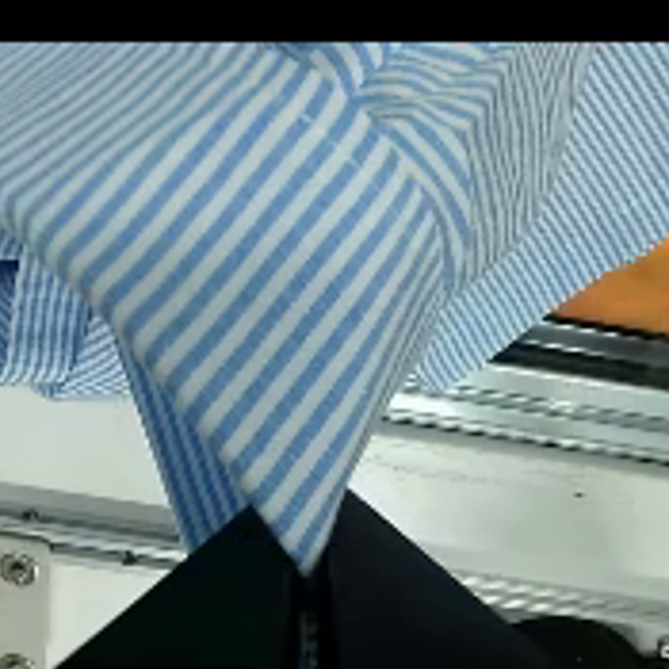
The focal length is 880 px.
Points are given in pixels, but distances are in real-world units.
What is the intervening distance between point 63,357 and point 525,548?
253 mm

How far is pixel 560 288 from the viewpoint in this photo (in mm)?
390

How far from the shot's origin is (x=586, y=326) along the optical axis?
0.414 meters

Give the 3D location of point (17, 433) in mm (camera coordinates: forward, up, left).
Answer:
(440, -51, 162)

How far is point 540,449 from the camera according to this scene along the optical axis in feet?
1.432

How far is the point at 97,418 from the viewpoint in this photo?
1.430 ft

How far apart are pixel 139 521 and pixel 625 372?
25.6 centimetres

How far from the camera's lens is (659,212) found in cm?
37.7

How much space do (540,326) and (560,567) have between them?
0.443 ft

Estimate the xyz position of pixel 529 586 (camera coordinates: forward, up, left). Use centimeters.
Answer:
(46.1, -13.4, -10.4)

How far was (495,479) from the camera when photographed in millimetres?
442

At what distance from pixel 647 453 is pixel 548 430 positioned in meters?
0.051

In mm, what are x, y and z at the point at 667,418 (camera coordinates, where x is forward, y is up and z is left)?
(429, -41, -161)

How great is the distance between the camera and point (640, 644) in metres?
0.463

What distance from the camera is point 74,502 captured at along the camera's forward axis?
452 mm

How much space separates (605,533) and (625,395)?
0.253 ft

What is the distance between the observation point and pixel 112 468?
0.445 meters

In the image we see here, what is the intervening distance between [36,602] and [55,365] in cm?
15.3
